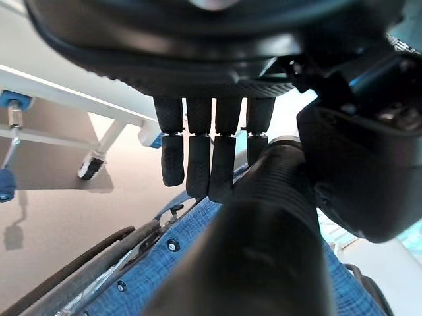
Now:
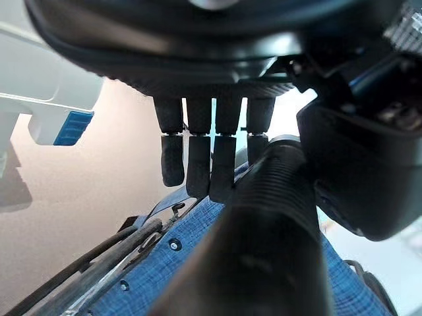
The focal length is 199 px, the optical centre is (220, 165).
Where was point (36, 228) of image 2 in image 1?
[107, 194]
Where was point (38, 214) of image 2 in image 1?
[107, 185]
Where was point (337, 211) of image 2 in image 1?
on the gripper
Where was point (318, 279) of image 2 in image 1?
on the gripper
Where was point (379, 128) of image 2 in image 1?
on the gripper
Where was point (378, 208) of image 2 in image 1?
on the gripper
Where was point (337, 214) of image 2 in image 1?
on the gripper
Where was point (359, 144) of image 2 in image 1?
on the gripper
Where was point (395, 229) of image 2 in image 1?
on the gripper
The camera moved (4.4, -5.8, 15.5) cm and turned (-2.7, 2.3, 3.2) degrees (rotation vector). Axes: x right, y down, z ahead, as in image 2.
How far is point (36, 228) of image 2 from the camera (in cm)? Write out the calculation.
In image 1: (107, 194)
Lens distortion: small
Corrected for the turn = (107, 194) rotated by (2.7, -2.3, -3.2) degrees = (99, 192)
Parallax in x = 99 - 36 = 63 px
Pixels from centre = 99 - 220 = -121 px
Depth = (focal length × move right - pixels from centre × move ahead) / parallax = (199 × 4.4 - (-121) × 15.5) / 63 = (875.6 - (-1875.5)) / 63 = 2751.1 / 63 = 43.7 cm
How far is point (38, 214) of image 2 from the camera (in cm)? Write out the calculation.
In image 1: (107, 185)
Lens distortion: small
Corrected for the turn = (107, 185) rotated by (2.7, -2.3, -3.2) degrees = (98, 183)
Parallax in x = 98 - 38 = 60 px
Pixels from centre = 98 - 220 = -122 px
Depth = (focal length × move right - pixels from centre × move ahead) / parallax = (199 × 4.4 - (-122) × 15.5) / 60 = (875.6 - (-1891)) / 60 = 2766.6 / 60 = 46.1 cm
